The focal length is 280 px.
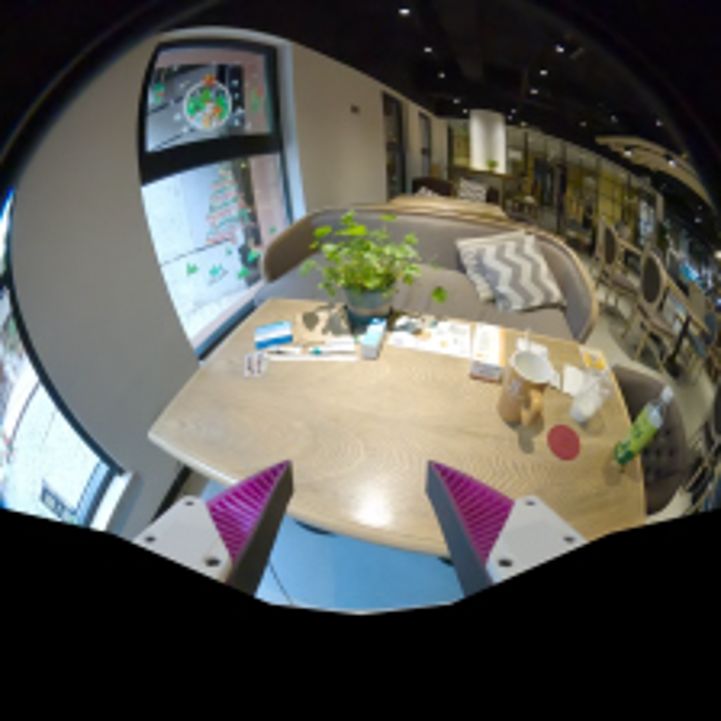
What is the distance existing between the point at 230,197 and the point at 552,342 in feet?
5.513

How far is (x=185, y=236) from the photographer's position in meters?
1.078

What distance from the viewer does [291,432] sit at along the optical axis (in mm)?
527

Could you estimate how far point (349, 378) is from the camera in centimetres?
63.4

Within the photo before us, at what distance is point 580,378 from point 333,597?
1.088 m

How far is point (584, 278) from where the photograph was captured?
102.0 centimetres

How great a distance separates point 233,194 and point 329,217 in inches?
25.36

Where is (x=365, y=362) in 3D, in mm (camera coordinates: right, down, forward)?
(7, 7, 674)

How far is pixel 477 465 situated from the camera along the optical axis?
1.471 feet

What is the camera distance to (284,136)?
1.433 meters

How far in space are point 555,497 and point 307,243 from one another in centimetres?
180.0

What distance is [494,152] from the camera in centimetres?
347.2

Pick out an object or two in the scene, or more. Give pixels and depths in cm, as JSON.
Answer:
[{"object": "pale cup", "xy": [532, 365], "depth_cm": 48.3}, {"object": "table", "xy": [323, 436], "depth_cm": 51.9}]

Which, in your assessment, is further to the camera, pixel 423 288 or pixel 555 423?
pixel 423 288

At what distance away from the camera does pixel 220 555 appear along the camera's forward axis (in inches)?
2.43

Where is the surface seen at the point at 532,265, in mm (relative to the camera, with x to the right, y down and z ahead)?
(870, -477, 1185)

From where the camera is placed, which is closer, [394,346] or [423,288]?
[394,346]
